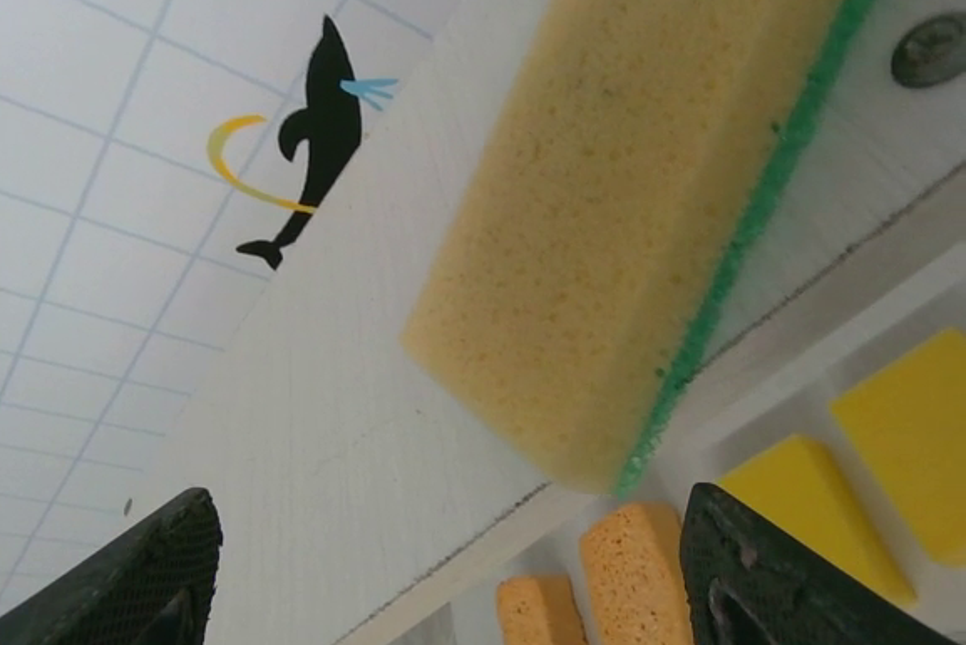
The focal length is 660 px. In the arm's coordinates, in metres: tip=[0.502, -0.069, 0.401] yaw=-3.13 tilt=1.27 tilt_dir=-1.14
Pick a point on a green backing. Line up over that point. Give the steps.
Green backing: at (770, 186)
Going straight down, the gripper lands at: (628, 555)
Error right in the picture ≈ 0.045 m
Error up in the picture ≈ 0.051 m
Picture right, in the arm's axes = (cos(yaw), sin(yaw)) = (cos(-3.13), sin(-3.13)) = (-1.000, -0.012)
Picture up, in the arm's axes = (-sin(yaw), cos(yaw)) = (0.012, -1.000)
Move = error right · picture right + error up · picture up = 0.045 · (-1.000, -0.012) + 0.051 · (0.012, -1.000) = (-0.044, -0.052) m
Goal = tip + move = (0.502, -0.069) + (-0.044, -0.052) = (0.458, -0.121) m
Length of the move = √((-0.044)² + (-0.052)²) = 0.068 m
Lined up before moving (within 0.02 m)? 0.068 ≥ 0.02, so no
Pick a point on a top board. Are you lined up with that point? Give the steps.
Top board: at (364, 429)
Going straight down, the gripper lands at: (628, 555)
Error right in the picture ≈ -0.094 m
Error up in the picture ≈ 0.054 m
Picture right, in the arm's axes = (cos(yaw), sin(yaw)) = (cos(-3.13), sin(-3.13)) = (-1.000, -0.012)
Picture up, in the arm's axes = (-sin(yaw), cos(yaw)) = (0.012, -1.000)
Move = error right · picture right + error up · picture up = -0.094 · (-1.000, -0.012) + 0.054 · (0.012, -1.000) = (0.095, -0.053) m
Goal = tip + move = (0.502, -0.069) + (0.095, -0.053) = (0.597, -0.122) m
Length of the move = √(0.095² + (-0.053)²) = 0.109 m
Lined up (within 0.02 m)? 0.109 ≥ 0.02, so no
